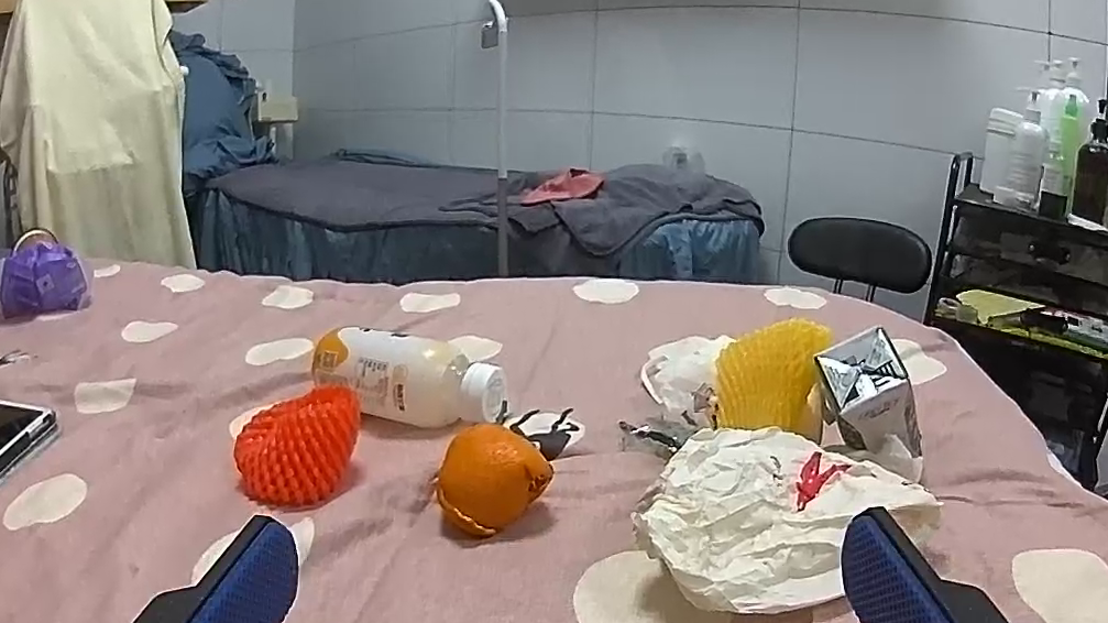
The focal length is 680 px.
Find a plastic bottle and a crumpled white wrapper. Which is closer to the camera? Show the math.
Plastic bottle: pixel (407, 376), depth ≈ 43.9 cm
Crumpled white wrapper: pixel (765, 514), depth ≈ 28.9 cm
Compare the depths: 28.9 < 43.9
Closer to the camera: crumpled white wrapper
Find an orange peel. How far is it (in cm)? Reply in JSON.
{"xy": [492, 478], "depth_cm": 32.5}
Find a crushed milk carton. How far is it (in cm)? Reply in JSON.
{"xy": [875, 404], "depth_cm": 35.0}
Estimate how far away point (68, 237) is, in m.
1.196
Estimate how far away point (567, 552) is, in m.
0.310
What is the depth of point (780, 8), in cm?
143.2
